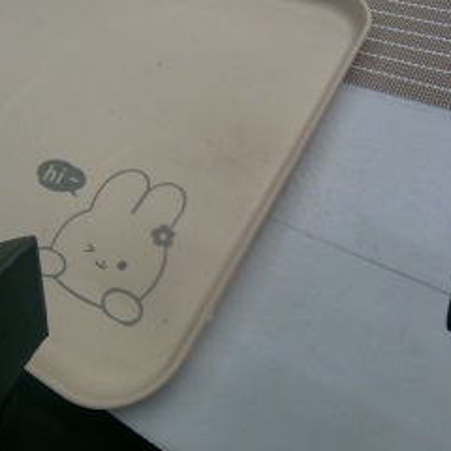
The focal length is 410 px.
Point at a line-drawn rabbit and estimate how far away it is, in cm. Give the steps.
Position in the image: (104, 256)
Edge pixels: (82, 300), (143, 173)
Size in pixels = √((143 - 82)² + (300 - 173)²) = 141 px
True size ≈ 7.2 cm
Depth = focal length · true size / size in pixels = 410 · 7.2 / 141 = 20.9 cm
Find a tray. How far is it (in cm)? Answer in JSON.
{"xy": [93, 126], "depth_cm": 23.8}
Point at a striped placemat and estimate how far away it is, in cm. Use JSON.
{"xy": [412, 64], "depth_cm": 22.7}
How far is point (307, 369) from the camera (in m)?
0.162
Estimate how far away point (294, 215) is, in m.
0.194
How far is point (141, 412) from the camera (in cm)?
16.3
